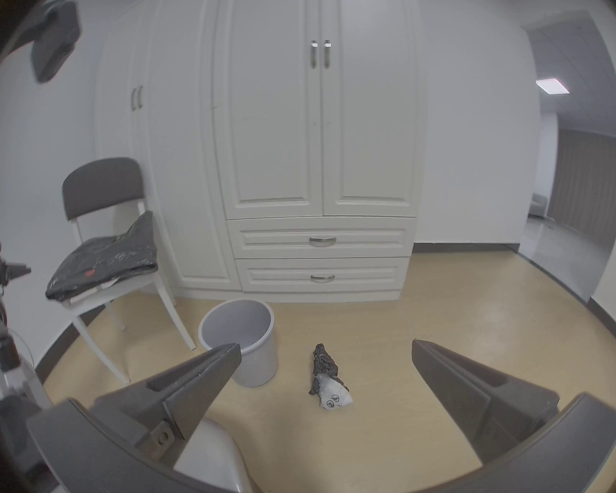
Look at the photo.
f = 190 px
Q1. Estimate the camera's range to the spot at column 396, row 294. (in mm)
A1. Roughly 869 mm from the viewpoint.

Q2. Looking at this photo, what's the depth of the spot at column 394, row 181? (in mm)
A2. 644 mm, roughly.

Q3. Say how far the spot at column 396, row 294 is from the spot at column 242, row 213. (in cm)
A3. Estimated: 81.9 cm.

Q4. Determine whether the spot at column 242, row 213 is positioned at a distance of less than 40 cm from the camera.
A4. no

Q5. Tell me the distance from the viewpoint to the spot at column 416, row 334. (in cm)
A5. It's roughly 67.3 cm from the lens.

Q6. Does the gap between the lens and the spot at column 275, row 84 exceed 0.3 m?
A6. yes

